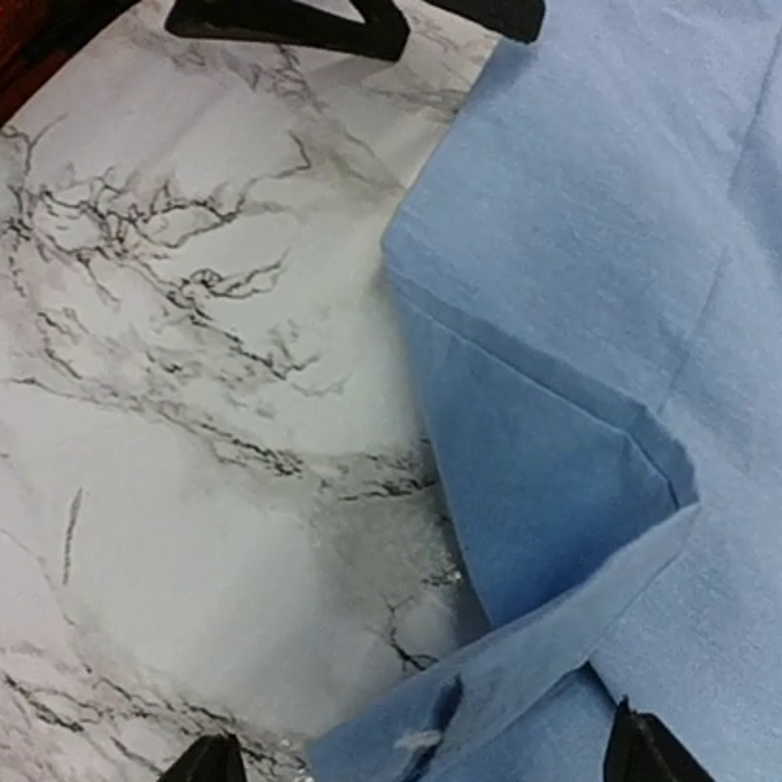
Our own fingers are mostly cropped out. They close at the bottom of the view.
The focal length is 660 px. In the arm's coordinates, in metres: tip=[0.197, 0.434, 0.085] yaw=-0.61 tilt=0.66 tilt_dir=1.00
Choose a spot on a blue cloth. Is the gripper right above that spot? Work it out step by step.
Blue cloth: at (712, 242)
Going straight down, the gripper lands at: (417, 708)
Gap right in the image: about 0.095 m
Gap up in the image: about 0.127 m
Image right, in the arm's axes = (cos(yaw), sin(yaw)) = (cos(-0.61), sin(-0.61)) = (0.820, -0.573)
Image up, in the arm's axes = (-sin(yaw), cos(yaw)) = (0.573, 0.820)
Move = gap right * image right + gap up * image up = 0.095 * (0.820, -0.573) + 0.127 * (0.573, 0.820) = (0.151, 0.050) m
Goal = tip + move = (0.197, 0.434) + (0.151, 0.050) = (0.348, 0.484) m
Length of the move = sqrt(0.151^2 + 0.050^2) = 0.159 m
Lined up (within 0.02 m)? 0.159 >= 0.02, so no
